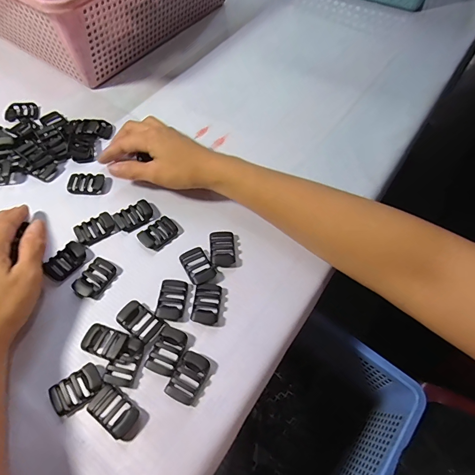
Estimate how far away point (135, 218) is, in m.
0.36
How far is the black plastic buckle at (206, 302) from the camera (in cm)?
31.9
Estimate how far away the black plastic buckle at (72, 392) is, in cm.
27.6
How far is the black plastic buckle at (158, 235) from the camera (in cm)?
35.5
